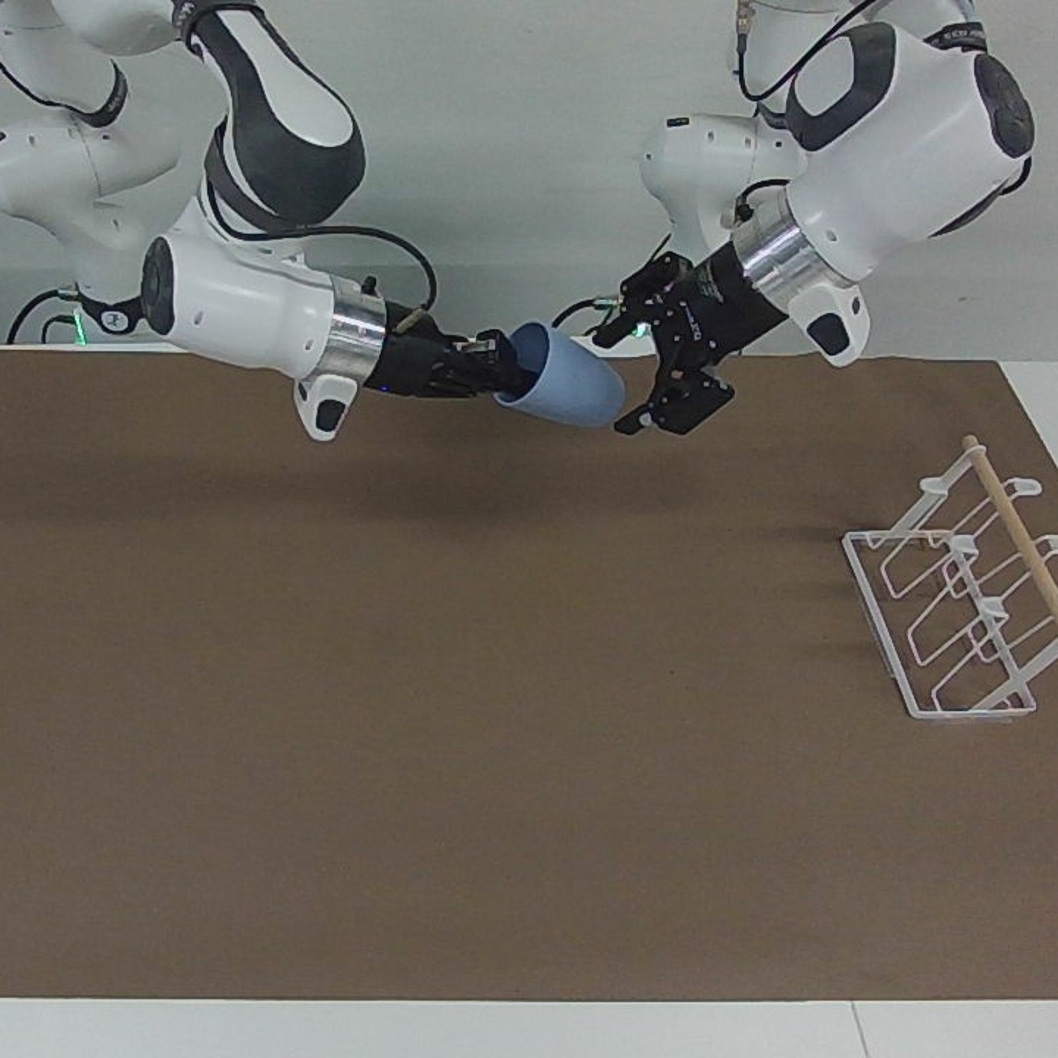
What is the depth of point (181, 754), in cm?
90.6
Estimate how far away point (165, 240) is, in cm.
64.9
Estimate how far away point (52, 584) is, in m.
1.019
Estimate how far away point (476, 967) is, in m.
0.792
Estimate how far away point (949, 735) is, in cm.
93.0
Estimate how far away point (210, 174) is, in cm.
66.4
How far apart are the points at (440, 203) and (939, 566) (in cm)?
113.3
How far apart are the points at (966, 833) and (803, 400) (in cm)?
56.9
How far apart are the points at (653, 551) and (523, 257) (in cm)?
102.2
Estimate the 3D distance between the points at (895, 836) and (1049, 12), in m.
1.465
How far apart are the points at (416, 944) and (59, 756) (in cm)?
39.4
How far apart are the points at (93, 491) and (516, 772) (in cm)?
59.9
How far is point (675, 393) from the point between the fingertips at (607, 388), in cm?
8.3
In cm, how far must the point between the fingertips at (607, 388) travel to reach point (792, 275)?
20.0
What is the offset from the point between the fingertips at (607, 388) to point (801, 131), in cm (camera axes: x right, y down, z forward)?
9.7, -15.5, -17.0
